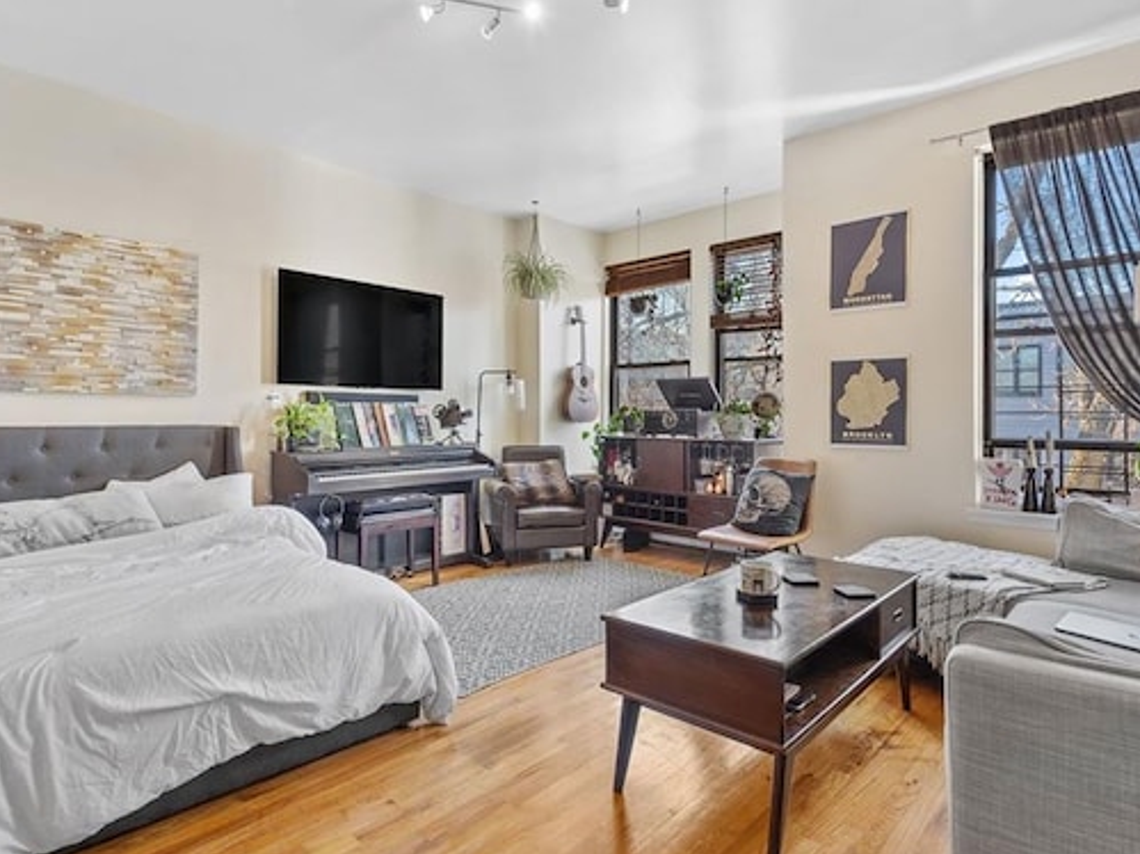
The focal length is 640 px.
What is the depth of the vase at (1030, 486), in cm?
337.3
